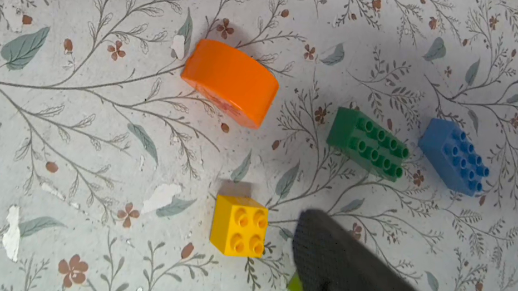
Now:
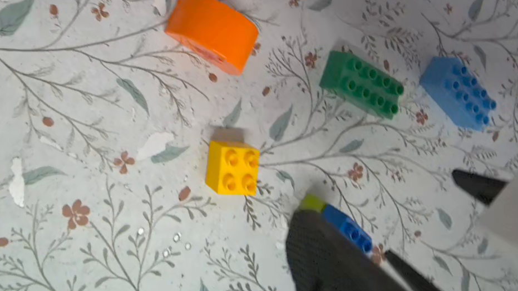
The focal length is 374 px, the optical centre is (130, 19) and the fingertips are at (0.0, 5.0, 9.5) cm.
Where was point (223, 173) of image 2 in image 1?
[231, 233]
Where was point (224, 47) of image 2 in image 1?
[241, 98]
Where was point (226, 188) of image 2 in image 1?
[233, 249]
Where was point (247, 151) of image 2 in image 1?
[256, 211]
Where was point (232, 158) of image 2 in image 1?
[241, 217]
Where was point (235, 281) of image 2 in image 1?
out of view
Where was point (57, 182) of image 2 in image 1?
[55, 235]
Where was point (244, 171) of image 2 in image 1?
[253, 232]
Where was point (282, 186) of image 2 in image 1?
[284, 245]
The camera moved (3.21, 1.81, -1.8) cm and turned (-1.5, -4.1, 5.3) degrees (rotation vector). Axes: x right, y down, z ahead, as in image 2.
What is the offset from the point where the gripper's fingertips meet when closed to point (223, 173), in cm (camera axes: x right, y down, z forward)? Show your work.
In image 1: (231, 233)
Lens distortion: small
With the camera's turn undone = (231, 233) rotated by (1.5, 4.1, -5.3) degrees = (278, 214)
Parallax in x = 278 - 223 = 55 px
Pixels from centre = 278 - 130 = 148 px
Depth = (focal length * move right - pixels from centre * move ahead) / parallax = (374 * 3.21 - 148 * (-1.8)) / 55 = (1200.54 - (-266.4)) / 55 = 1466.94 / 55 = 26.7 cm
Right of the camera ≈ 6.7 cm
Down from the camera ≈ 10.3 cm
Offset = (right, down, depth) - fingertips = (6.7, 10.3, 26.7) - (0.0, 5.0, 9.5) = (6.7, 5.3, 17.2) cm
Between the fingers? no
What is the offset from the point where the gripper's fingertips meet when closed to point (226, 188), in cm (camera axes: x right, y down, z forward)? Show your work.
In image 1: (233, 249)
Lens distortion: small
With the camera's turn undone = (233, 249) rotated by (1.5, 4.1, -5.3) degrees = (281, 229)
Parallax in x = 281 - 226 = 55 px
Pixels from centre = 281 - 130 = 151 px
Depth = (focal length * move right - pixels from centre * move ahead) / parallax = (374 * 3.21 - 151 * (-1.8)) / 55 = (1200.54 - (-271.8)) / 55 = 1472.34 / 55 = 26.8 cm
Right of the camera ≈ 6.9 cm
Down from the camera ≈ 11.3 cm
Offset = (right, down, depth) - fingertips = (6.9, 11.3, 26.8) - (0.0, 5.0, 9.5) = (6.9, 6.3, 17.3) cm
Between the fingers? no
